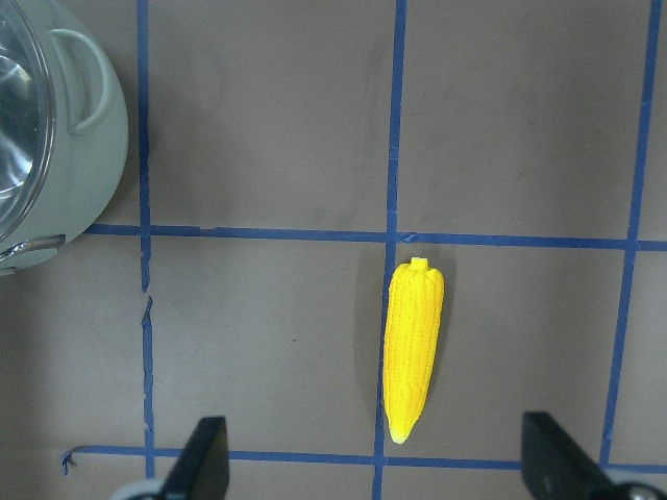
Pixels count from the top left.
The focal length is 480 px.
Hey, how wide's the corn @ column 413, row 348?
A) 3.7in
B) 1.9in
B
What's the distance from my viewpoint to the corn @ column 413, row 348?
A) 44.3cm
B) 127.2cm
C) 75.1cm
A
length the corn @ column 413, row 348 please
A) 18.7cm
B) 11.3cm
A
